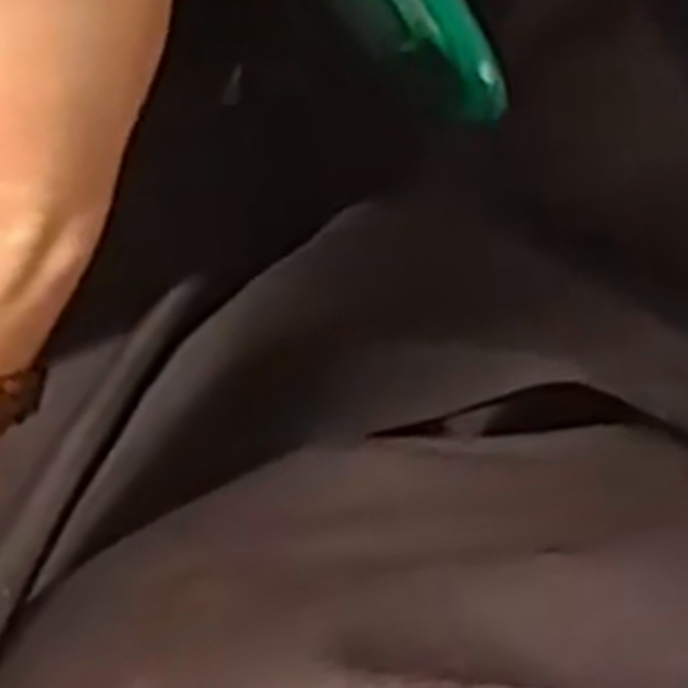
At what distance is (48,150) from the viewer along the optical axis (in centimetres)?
28.5

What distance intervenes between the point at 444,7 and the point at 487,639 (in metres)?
0.165

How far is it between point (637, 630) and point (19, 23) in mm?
148

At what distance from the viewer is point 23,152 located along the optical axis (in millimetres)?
283

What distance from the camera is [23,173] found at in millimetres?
285

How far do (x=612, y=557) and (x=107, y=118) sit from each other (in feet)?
0.407

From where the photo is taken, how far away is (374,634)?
236 mm

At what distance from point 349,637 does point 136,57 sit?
0.121 meters

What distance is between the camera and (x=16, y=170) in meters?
0.284

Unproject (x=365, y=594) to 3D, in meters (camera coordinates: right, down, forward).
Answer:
(0.004, 0.040, 0.248)

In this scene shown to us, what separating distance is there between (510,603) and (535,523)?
29mm

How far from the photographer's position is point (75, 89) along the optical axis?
0.284m

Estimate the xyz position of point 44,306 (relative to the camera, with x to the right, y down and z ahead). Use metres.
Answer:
(-0.057, -0.007, 0.297)

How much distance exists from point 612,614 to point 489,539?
0.086ft

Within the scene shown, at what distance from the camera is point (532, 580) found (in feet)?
0.841

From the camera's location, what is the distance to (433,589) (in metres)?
0.251

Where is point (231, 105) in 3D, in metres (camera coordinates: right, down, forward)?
(-0.038, -0.082, 0.527)

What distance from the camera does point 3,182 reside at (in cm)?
28.5
